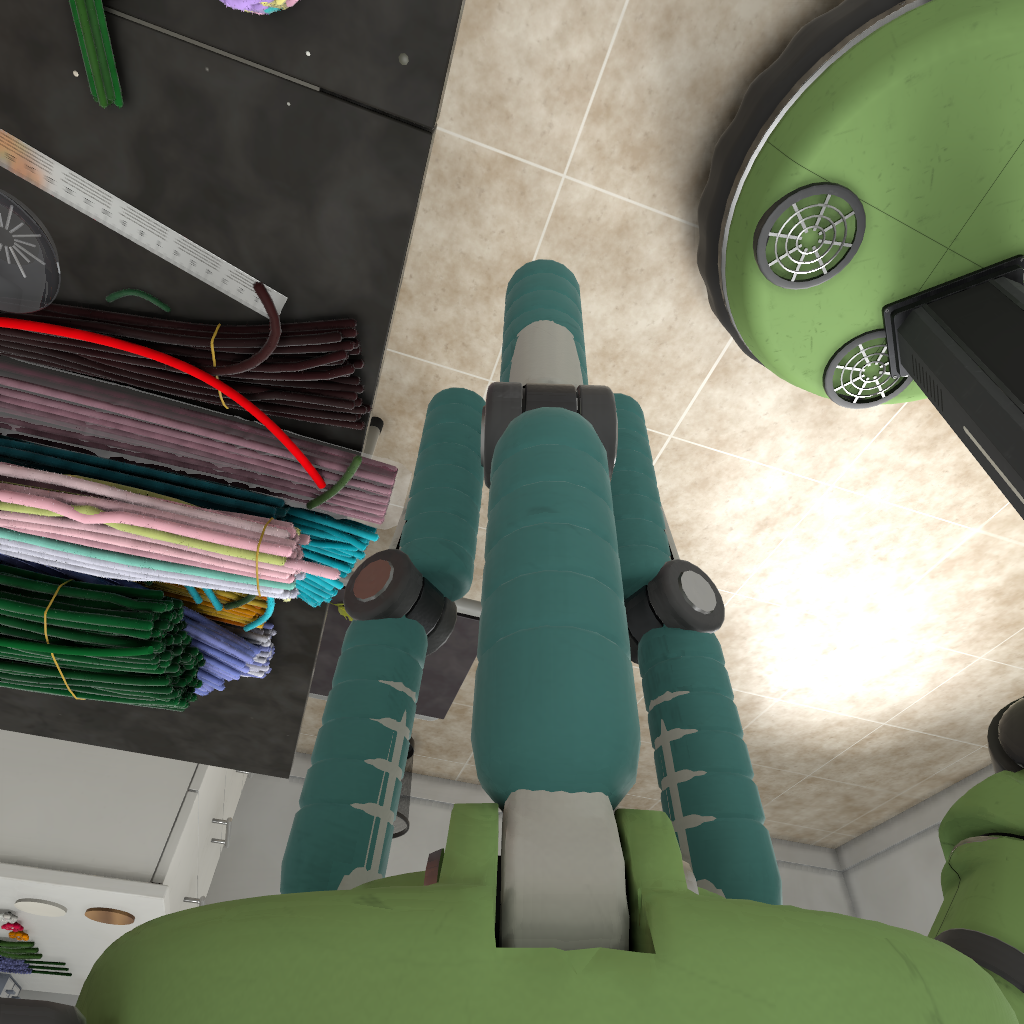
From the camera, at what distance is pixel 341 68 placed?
0.327m

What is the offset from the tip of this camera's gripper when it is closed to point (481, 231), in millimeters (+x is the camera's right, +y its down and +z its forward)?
(-57, -455, 973)

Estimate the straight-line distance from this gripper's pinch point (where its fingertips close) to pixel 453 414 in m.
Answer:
0.017

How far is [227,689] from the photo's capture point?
2.394 ft

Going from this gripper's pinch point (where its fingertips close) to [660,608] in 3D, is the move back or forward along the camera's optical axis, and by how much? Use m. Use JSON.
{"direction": "back", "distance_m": 0.023}

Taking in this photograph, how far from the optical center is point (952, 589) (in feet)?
5.498

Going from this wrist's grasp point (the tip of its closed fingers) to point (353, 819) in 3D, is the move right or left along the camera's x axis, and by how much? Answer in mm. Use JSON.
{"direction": "left", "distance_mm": 26}

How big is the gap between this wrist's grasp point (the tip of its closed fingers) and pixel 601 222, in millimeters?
1072

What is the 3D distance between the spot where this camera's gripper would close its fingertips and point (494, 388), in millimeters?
50

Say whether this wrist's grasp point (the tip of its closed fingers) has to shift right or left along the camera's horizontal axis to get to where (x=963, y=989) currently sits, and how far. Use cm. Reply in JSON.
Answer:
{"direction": "right", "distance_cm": 2.4}

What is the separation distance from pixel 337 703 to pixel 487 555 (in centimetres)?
4.7

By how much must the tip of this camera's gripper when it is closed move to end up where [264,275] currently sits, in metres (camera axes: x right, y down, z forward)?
(-0.158, -0.126, 0.272)

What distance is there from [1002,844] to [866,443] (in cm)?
120.9

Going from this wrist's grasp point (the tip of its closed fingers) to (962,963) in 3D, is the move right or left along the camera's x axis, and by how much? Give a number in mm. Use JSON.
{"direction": "right", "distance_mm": 26}

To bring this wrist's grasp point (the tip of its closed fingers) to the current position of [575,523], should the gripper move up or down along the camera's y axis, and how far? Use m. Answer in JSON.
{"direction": "down", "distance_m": 0.021}

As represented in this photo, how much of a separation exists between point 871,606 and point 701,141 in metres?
1.286

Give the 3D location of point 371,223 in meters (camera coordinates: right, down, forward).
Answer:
(-0.082, -0.168, 0.378)

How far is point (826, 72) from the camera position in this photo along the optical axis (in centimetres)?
78.5

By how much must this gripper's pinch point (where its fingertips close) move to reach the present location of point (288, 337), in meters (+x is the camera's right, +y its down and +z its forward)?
(-0.146, -0.090, 0.281)

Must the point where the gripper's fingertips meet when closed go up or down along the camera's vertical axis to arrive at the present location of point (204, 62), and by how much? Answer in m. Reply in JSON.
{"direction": "up", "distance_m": 0.206}
